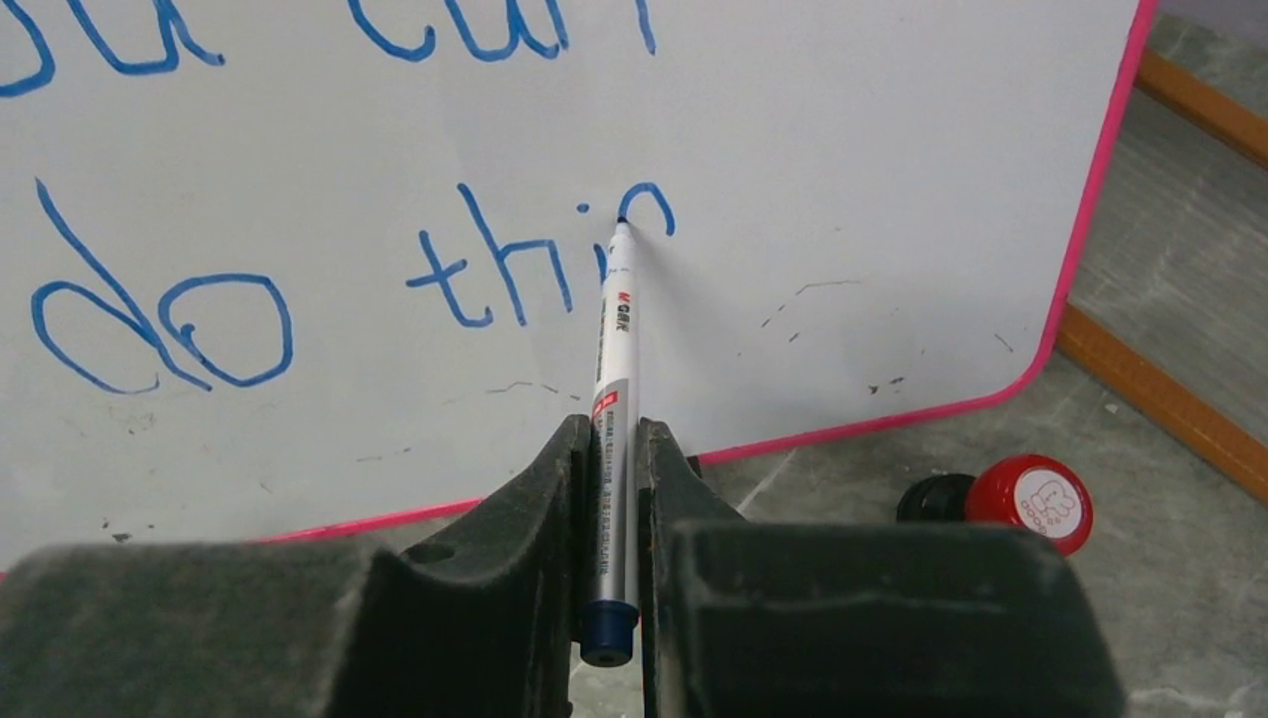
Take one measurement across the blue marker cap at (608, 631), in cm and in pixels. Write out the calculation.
Real span: about 1.1 cm
Edge pixels: (607, 666), (610, 601)
Apparent span = sqrt((610 - 607)^2 + (666 - 601)^2) = 65 px
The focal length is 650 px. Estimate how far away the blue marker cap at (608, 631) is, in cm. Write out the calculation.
Depth = focal length * real span / apparent span = 650 * 1.1 / 65 = 11.0 cm
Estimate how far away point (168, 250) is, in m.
0.18
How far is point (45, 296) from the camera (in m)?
0.19
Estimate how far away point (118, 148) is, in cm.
16.7
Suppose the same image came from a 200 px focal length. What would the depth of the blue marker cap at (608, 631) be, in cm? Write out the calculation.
Depth = focal length * real span / apparent span = 200 * 1.1 / 65 = 3.4 cm
